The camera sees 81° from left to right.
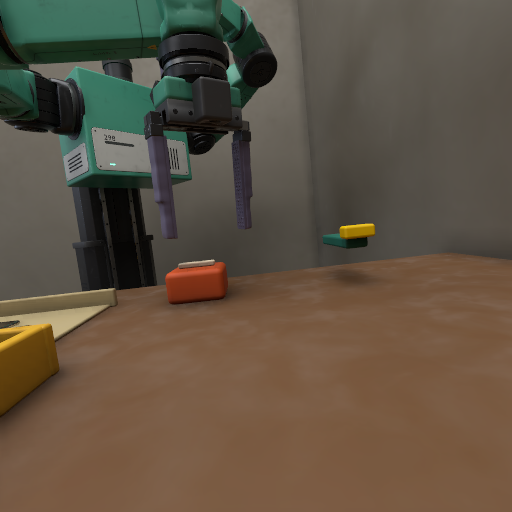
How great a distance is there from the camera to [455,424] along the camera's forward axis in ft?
0.332

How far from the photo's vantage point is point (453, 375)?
0.130 metres

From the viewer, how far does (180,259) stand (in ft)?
3.949

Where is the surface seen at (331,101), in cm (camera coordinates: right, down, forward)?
(22.6, -46.2, 89.6)

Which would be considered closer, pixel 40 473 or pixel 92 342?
pixel 40 473

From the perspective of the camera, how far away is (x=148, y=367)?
0.558ft

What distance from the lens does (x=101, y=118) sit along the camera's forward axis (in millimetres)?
616

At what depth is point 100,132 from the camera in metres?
0.613

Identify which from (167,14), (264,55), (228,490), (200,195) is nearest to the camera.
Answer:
(228,490)

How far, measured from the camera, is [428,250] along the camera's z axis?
0.515 metres

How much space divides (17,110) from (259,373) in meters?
0.605

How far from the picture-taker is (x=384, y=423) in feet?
0.346

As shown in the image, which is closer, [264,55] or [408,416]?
[408,416]

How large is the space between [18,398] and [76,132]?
2.081 feet

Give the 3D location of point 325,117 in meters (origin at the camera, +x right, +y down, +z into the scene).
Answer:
(0.224, -0.446, 0.965)

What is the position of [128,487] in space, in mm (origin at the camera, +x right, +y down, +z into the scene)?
(-38, 69, 90)

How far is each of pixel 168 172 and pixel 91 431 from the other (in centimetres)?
23.2

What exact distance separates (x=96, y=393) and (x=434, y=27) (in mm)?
607

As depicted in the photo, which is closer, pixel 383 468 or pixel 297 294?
pixel 383 468

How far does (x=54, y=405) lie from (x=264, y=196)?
1.112 metres

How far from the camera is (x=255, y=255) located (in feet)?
4.007

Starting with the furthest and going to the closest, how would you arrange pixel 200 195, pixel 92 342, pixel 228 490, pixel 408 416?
pixel 200 195 → pixel 92 342 → pixel 408 416 → pixel 228 490

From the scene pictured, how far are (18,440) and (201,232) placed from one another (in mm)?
1101
